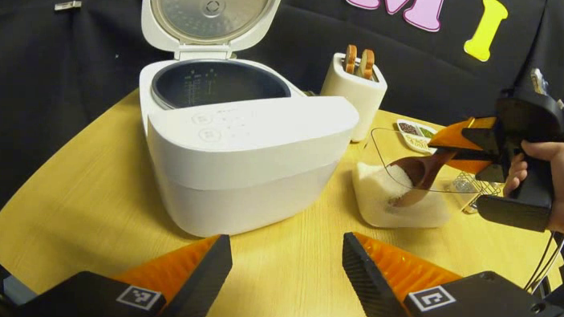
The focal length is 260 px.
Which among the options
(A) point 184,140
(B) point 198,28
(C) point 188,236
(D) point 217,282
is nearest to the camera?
(D) point 217,282

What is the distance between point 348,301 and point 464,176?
394 mm

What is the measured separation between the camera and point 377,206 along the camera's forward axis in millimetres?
370

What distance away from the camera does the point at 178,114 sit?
0.203 meters

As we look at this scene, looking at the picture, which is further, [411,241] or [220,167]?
[411,241]

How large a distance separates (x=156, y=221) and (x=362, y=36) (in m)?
0.711

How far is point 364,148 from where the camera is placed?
0.575 m

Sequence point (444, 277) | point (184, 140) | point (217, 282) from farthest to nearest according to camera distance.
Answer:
point (184, 140) > point (217, 282) > point (444, 277)

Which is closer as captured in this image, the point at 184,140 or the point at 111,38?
the point at 184,140

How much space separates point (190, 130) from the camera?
197 millimetres

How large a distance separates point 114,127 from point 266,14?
38.4 cm

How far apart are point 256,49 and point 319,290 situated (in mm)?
679

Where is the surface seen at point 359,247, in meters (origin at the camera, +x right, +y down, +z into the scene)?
(0.042, 0.057, 0.131)

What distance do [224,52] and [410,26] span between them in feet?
1.845

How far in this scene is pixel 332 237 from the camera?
0.358 metres

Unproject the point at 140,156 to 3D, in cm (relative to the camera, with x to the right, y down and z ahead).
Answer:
(-24.2, 0.3, 39.4)

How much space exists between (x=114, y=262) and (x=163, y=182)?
14.9 centimetres

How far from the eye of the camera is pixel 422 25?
1.911ft

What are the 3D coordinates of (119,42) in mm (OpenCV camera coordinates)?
(-544, -409, 635)

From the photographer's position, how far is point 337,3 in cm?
57.7

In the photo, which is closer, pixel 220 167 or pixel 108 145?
pixel 220 167

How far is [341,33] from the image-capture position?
630 millimetres

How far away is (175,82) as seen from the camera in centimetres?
37.3
